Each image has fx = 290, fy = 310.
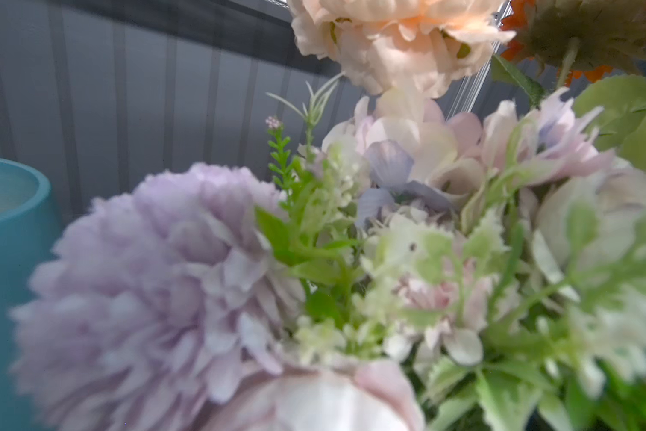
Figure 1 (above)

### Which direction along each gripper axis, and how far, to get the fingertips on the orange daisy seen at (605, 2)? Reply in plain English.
Roughly 15.0cm right, 10.5cm up and 13.2cm forward.

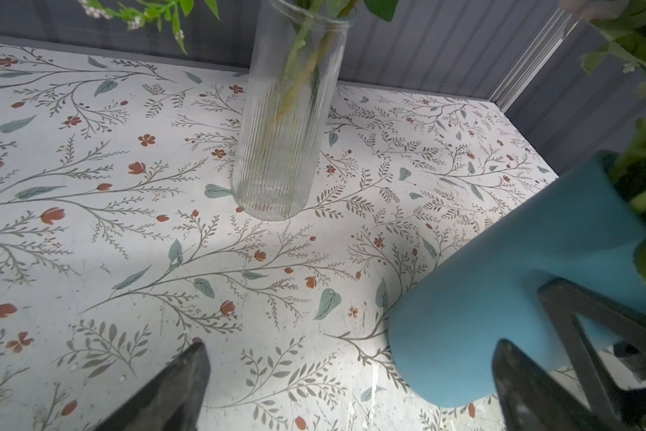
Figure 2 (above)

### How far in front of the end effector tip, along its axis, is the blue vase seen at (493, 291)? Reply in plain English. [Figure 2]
Something like 6.9cm.

